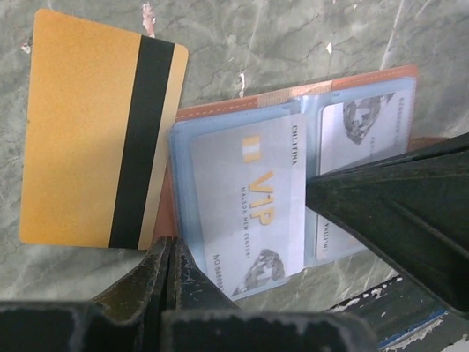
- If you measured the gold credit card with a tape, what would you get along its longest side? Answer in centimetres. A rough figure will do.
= 9
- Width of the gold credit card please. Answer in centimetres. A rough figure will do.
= 5
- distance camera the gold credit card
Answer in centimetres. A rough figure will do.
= 13
